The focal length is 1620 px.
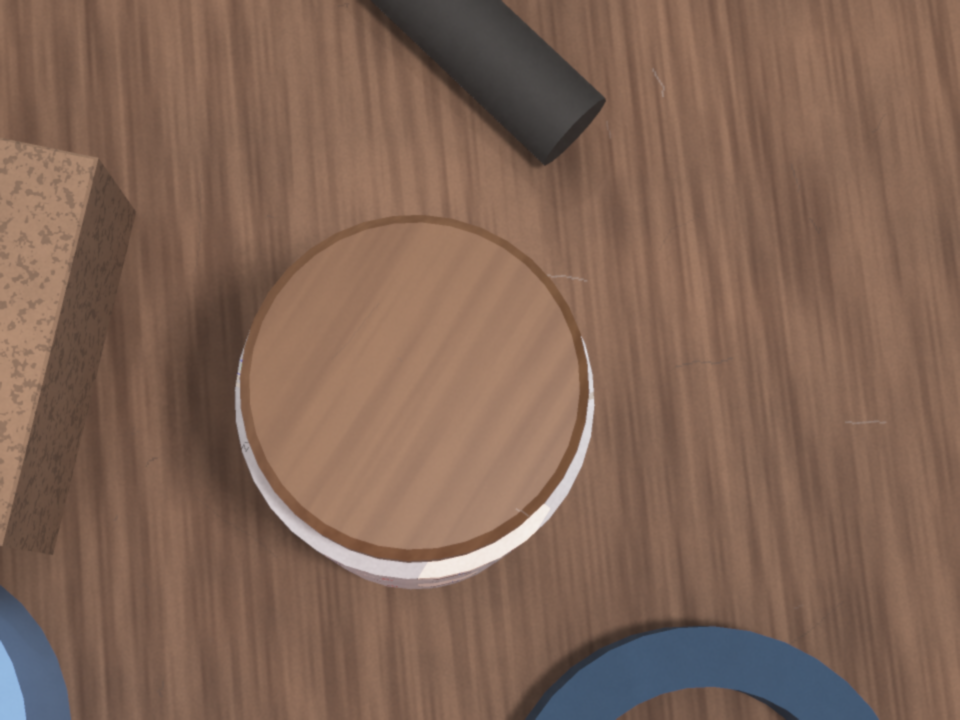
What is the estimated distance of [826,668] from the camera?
0.41m

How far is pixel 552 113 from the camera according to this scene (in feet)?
1.42

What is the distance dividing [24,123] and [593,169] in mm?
160

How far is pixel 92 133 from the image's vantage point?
1.487 feet

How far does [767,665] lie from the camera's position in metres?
0.41

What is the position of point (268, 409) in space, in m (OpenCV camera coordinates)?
(-0.039, 0.009, 0.298)

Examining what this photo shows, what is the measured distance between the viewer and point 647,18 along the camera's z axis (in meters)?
0.47

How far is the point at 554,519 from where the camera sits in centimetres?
44.1

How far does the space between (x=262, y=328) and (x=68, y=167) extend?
119 millimetres

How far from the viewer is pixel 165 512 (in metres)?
0.44

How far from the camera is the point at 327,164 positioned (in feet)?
1.49

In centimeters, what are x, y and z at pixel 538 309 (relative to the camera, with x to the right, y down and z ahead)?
(1.1, -0.9, 30.3)

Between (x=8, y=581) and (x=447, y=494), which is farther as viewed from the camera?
(x=8, y=581)

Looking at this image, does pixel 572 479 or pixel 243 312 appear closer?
pixel 572 479

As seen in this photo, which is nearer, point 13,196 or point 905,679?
point 13,196

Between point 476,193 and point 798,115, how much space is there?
95 millimetres

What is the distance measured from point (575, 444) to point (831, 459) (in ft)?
0.55

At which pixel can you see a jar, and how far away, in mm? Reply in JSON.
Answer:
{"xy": [414, 399], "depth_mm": 300}
